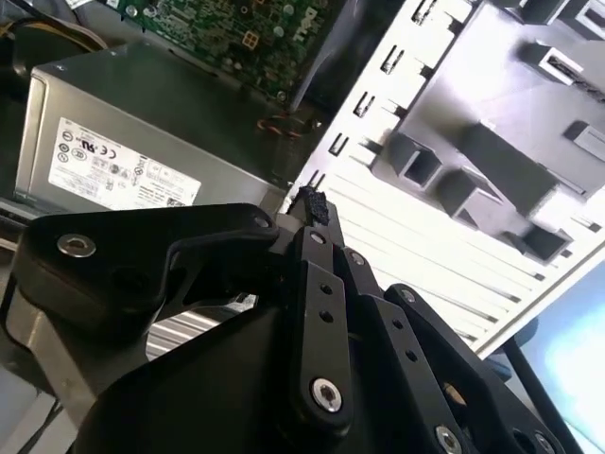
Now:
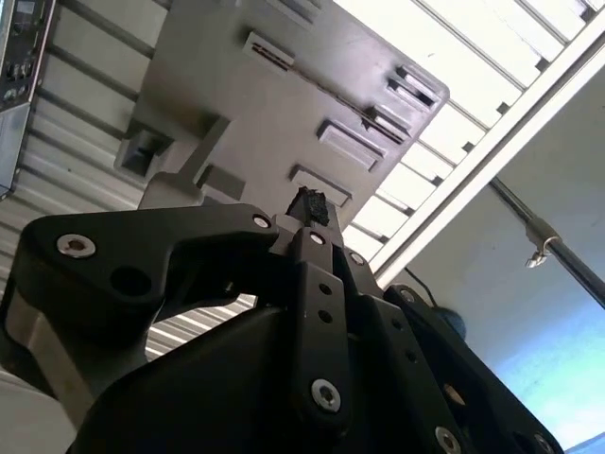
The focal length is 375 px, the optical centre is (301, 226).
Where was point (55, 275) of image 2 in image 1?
on the gripper
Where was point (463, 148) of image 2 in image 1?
out of view
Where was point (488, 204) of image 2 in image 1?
hidden
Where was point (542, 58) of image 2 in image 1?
out of view
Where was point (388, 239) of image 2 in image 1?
[600, 229]
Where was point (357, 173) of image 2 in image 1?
[595, 169]
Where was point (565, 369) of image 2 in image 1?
out of view
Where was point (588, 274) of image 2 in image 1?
out of view
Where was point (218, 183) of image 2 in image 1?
[481, 187]
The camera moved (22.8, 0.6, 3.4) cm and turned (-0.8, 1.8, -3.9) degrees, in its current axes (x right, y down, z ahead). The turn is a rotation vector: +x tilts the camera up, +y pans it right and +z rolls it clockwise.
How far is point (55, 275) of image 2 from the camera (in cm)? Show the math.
In image 1: it moves with the camera, so can't triangulate
Depth by eye ≈ 6.3 cm
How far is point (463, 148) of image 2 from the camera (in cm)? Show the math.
In image 1: out of view, so can't triangulate
Depth by eye ≈ 33.1 cm
